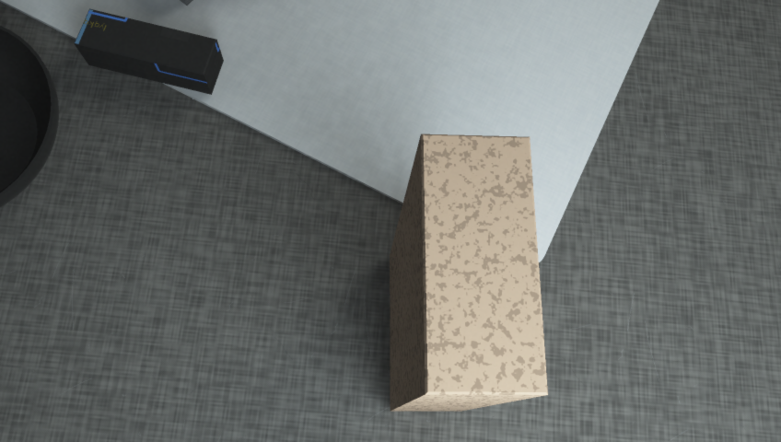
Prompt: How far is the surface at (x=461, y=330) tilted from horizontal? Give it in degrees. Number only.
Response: 0

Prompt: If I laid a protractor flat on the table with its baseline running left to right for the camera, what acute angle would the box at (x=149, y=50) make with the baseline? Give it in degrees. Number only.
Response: 13

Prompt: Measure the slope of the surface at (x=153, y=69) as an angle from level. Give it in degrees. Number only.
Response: 90

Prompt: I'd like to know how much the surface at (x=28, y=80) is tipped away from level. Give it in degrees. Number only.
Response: 42

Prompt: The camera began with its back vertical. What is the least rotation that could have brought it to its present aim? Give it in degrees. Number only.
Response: 72

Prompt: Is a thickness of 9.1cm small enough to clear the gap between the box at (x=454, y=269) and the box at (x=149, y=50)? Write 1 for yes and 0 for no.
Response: 1

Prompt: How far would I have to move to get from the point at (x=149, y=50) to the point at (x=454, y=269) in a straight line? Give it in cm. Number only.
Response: 27.2

